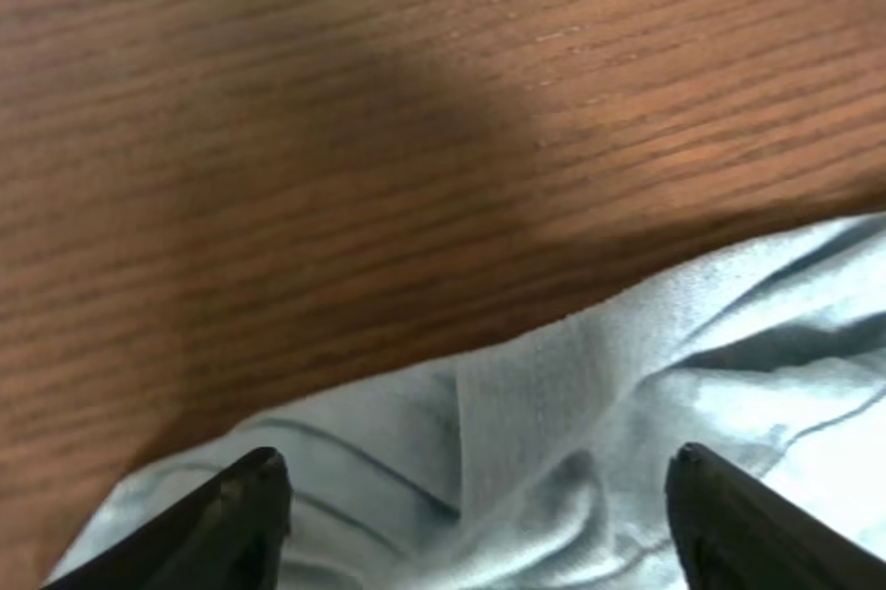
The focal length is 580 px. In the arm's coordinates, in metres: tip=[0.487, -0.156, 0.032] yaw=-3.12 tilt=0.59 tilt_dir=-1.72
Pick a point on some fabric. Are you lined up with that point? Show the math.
Fabric: pixel (826, 352)
Where the gripper would land: (457, 439)
Offset right in the image ≈ 0.090 m
Offset up in the image ≈ 0.020 m
Image right, in the arm's axes = (cos(yaw), sin(yaw)) = (cos(-3.12), sin(-3.12)) = (-1.000, -0.022)
Image up, in the arm's axes = (-sin(yaw), cos(yaw)) = (0.022, -1.000)
Move = offset right * image right + offset up * image up = 0.090 * (-1.000, -0.022) + 0.020 * (0.022, -1.000) = (-0.090, -0.022) m
Goal = tip + move = (0.487, -0.156) + (-0.090, -0.022) = (0.397, -0.178) m
Distance to move = sqrt((-0.090)^2 + (-0.022)^2) = 0.093 m
Lined up (within 0.02 m)? 0.093 >= 0.02, so no
